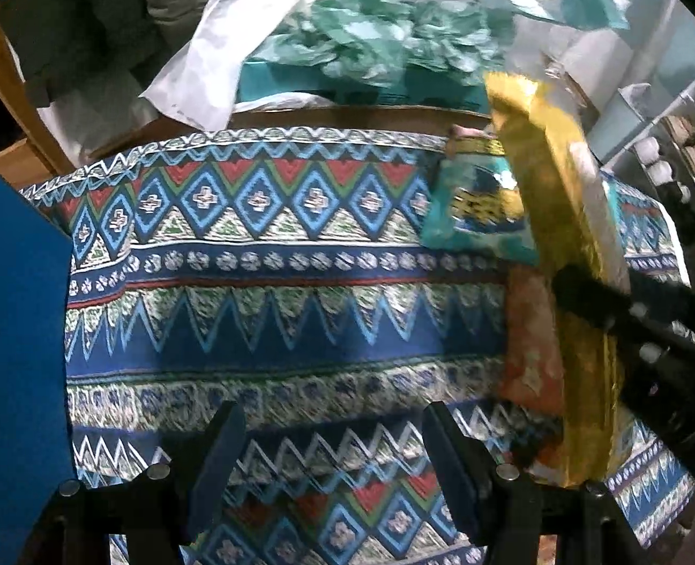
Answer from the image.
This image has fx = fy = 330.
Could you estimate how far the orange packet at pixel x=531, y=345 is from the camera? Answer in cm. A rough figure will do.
approx. 19 cm
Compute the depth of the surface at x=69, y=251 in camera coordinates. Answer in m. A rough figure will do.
approx. 0.17 m
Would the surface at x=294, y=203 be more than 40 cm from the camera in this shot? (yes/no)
no
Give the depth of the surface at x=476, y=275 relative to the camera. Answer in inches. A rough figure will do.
approx. 9 in
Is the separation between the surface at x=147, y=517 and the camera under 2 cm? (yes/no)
no
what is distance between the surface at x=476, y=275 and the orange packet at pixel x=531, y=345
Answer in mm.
approx. 62 mm
